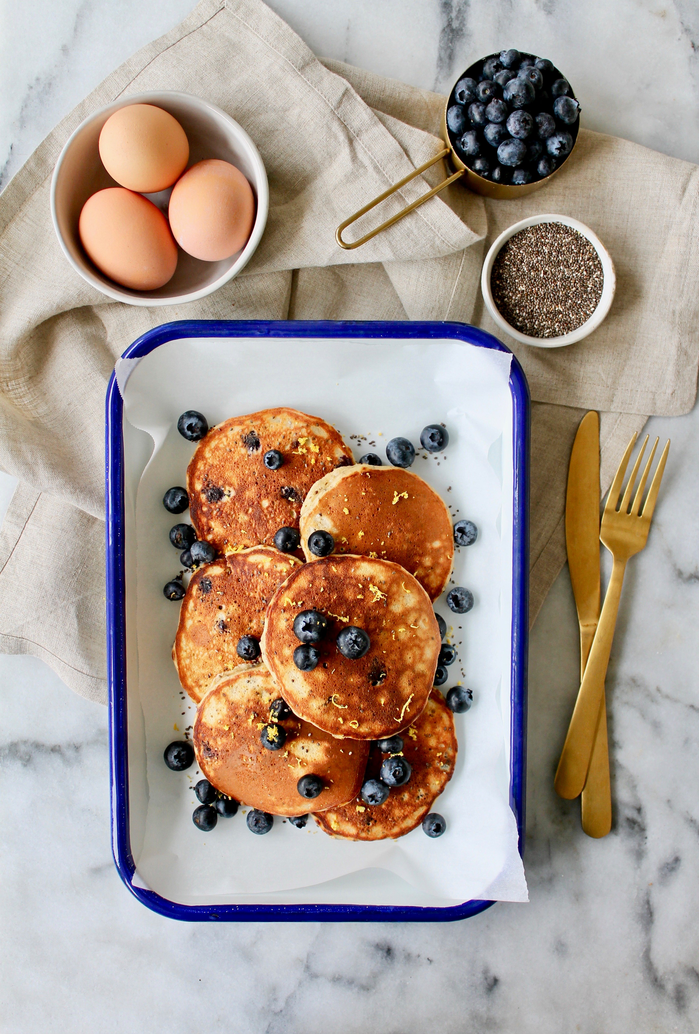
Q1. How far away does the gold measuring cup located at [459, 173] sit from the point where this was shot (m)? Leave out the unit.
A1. 0.460

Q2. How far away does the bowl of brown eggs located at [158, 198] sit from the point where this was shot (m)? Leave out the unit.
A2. 0.466

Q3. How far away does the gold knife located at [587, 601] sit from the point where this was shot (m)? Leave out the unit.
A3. 0.491

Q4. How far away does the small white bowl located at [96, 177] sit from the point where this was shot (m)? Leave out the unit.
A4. 0.467

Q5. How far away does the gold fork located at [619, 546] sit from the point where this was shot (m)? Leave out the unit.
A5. 0.493

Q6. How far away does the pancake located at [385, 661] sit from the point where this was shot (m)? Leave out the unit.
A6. 0.444

